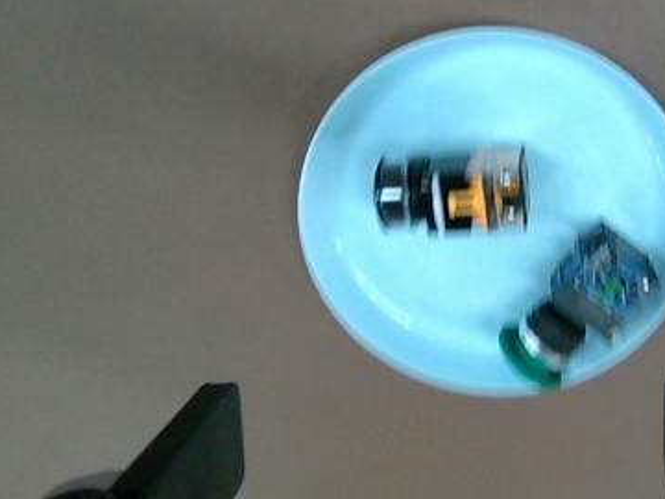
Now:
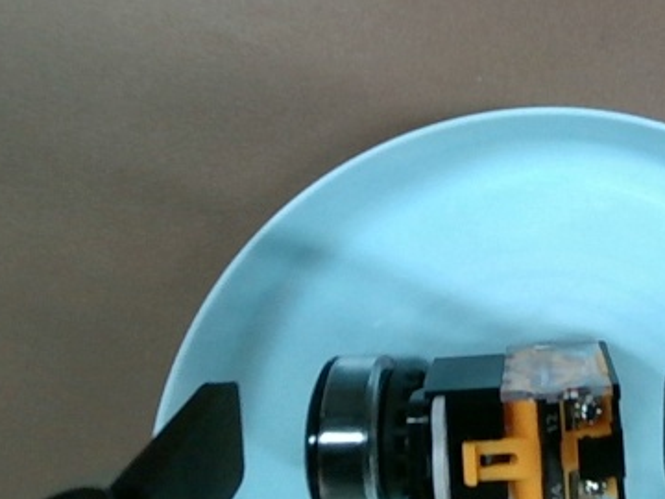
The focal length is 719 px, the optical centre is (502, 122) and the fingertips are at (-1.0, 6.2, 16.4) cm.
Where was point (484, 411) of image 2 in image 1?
[458, 180]
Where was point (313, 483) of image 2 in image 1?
[379, 211]
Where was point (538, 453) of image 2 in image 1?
[484, 200]
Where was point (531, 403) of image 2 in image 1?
[480, 178]
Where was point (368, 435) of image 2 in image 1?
[403, 190]
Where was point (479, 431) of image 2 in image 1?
[457, 187]
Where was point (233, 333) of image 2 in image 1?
[332, 142]
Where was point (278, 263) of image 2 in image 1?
[354, 105]
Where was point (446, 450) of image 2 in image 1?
[440, 198]
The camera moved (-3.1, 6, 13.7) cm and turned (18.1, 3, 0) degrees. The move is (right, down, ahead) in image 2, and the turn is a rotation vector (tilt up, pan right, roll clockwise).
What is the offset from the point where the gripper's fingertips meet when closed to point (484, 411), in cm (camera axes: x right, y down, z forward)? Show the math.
In image 1: (458, 180)
Lens distortion: small
Without the rotation = (458, 180) rotated by (-18.1, -3, 0) degrees = (415, 424)
Shift in x = 415 - 484 = -69 px
Pixels from centre = 415 - 502 = -87 px
Depth = (focal length * move right - pixels from centre * move ahead) / shift = (719 * (-3.1) - (-87) * 13.7) / (-69) = (-2228.9 - (-1191.9)) / (-69) = -1037 / (-69) = 15.0 cm
Right of the camera = (x - centre x) * depth / focal length = (484 - 502) * 15.0 / 719 = -0.4 cm
Down from the camera = (y - centre y) * depth / focal length = (411 - 122) * 15.0 / 719 = 6.0 cm
From the fingertips = (right, down, depth) - fingertips = (-0.4, 6.0, 15.0) - (-1.0, 6.2, 16.4) = (0.6, -0.2, -1.4) cm
Between the fingers? yes
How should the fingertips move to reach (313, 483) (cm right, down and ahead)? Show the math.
In image 1: (379, 211)
Lens distortion: small, but the point shifts too little to triangulate reliably
Depth by eye ≈ 14.9 cm
Right of the camera = (x - centre x) * depth / focal length = (313 - 502) * 14.9 / 719 = -3.9 cm
Down from the camera = (y - centre y) * depth / focal length = (483 - 122) * 14.9 / 719 = 7.5 cm
From the fingertips = (right, down, depth) - fingertips = (-3.9, 7.5, 14.9) - (-1.0, 6.2, 16.4) = (-2.9, 1.3, -1.5) cm
Between the fingers? maybe
